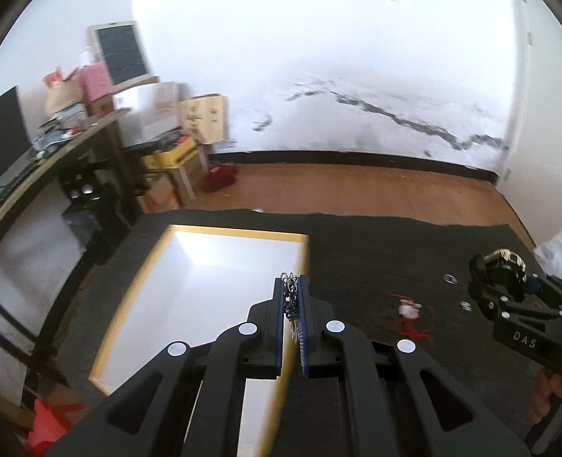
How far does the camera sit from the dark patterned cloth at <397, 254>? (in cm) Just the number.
40.9
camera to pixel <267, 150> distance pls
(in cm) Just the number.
158.8
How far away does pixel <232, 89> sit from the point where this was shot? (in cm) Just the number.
130.6
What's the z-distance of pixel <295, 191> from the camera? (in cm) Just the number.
136.9
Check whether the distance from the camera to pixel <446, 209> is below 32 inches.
no
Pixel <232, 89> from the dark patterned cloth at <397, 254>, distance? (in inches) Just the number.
57.1
